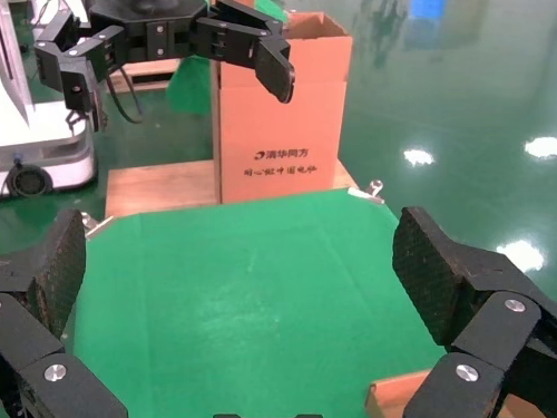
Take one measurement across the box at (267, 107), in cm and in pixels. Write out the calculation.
Actual span ~ 38.8 cm
Endpoints: (213, 109), (343, 105)
Apparent span = sqrt((343 - 213)**2 + (109 - 105)**2) = 130 px
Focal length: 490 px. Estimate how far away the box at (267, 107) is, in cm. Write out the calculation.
Depth = focal length * actual span / apparent span = 490 * 38.8 / 130 = 146.2 cm
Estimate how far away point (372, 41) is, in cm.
329.0
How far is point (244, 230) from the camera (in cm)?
88.2
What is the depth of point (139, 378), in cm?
64.0
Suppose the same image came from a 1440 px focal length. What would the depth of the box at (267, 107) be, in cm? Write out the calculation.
Depth = focal length * actual span / apparent span = 1440 * 38.8 / 130 = 429.8 cm
